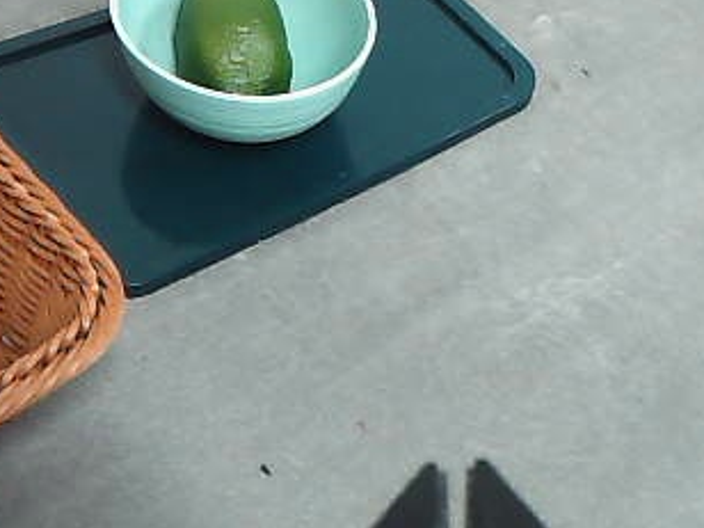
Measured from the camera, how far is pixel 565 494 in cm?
42.1

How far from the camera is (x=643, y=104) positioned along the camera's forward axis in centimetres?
56.8

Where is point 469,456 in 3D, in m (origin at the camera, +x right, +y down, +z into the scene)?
(0.049, 0.079, 0.427)

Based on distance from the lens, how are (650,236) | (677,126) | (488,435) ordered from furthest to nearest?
(677,126) > (650,236) > (488,435)

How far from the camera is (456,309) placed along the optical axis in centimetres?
47.1

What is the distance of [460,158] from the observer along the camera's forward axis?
1.729 feet

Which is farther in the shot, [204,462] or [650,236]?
[650,236]

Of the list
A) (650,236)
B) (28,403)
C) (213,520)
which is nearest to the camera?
(28,403)

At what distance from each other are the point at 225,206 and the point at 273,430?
0.381ft

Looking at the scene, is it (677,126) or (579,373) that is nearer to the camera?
(579,373)

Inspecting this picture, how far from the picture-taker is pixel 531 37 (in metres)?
0.59

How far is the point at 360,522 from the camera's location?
15.98 inches

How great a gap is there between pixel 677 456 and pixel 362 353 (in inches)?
5.63

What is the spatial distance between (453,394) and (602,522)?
0.08 metres

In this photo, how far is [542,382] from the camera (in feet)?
1.48

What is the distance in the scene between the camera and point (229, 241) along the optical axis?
47.5cm

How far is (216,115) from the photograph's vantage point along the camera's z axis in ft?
1.56

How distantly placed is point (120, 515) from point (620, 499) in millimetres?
197

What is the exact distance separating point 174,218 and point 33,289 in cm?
8.7

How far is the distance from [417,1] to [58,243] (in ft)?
0.94

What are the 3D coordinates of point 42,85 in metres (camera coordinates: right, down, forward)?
(-0.149, -0.087, 0.522)

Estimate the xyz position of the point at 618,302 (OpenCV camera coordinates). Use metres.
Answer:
(0.126, 0.019, 0.482)

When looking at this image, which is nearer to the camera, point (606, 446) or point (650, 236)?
point (606, 446)
